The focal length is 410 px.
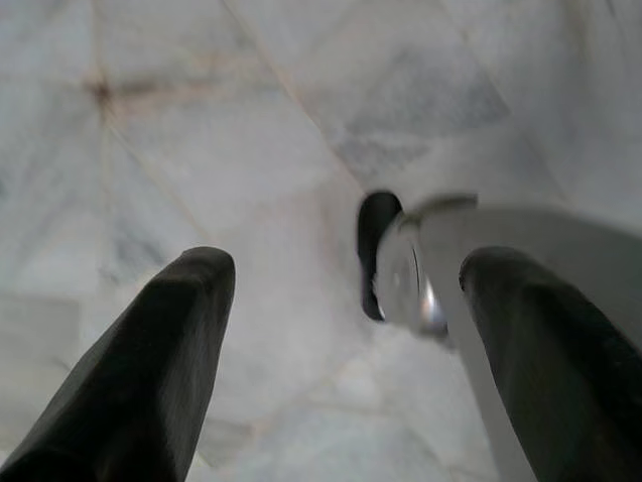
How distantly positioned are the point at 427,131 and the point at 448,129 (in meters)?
0.031

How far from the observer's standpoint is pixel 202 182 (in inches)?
23.55

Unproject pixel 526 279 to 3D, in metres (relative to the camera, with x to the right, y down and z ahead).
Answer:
(0.041, 0.008, 0.081)

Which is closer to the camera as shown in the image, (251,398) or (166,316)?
(166,316)

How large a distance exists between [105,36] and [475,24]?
0.525 meters

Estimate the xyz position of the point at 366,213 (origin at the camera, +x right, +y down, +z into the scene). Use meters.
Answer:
(0.066, -0.040, 0.589)

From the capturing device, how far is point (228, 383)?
63.9 cm

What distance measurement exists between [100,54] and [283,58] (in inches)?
10.24

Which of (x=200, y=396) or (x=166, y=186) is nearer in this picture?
(x=200, y=396)

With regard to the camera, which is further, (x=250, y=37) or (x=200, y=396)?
(x=250, y=37)

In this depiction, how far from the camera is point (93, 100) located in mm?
583

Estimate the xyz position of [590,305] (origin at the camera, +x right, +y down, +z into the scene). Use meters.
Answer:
(0.049, 0.012, 0.073)

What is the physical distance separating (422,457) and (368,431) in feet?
0.332

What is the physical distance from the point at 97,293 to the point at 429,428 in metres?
0.563

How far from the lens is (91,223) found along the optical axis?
0.608 metres

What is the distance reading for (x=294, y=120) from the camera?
58.8cm

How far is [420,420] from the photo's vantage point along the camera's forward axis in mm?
649

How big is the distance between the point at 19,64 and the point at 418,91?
0.569 metres

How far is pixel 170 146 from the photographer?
1.940 feet

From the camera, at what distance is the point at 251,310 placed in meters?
0.623

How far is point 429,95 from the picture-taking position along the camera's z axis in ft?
1.920
